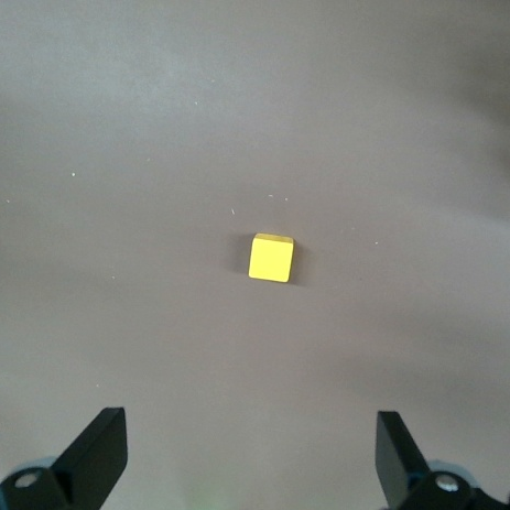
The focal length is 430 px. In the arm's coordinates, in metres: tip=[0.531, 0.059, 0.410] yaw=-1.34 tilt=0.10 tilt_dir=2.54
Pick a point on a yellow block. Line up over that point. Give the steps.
Yellow block: pixel (272, 250)
Where the gripper would land: (294, 255)
Offset right in the picture ≈ -0.025 m
Offset up in the picture ≈ 0.013 m
Picture right, in the arm's axes = (cos(yaw), sin(yaw)) = (cos(-1.34), sin(-1.34)) = (0.229, -0.973)
Picture up, in the arm's axes = (-sin(yaw), cos(yaw)) = (0.973, 0.229)
Move = offset right × picture right + offset up × picture up = -0.025 × (0.229, -0.973) + 0.013 × (0.973, 0.229) = (0.007, 0.027) m
Target = tip + move = (0.531, 0.059) + (0.007, 0.027) = (0.538, 0.086) m
Distance to move = √(0.007² + 0.027²) = 0.028 m
Lined up already (within 0.02 m)? 0.028 ≥ 0.02, so no
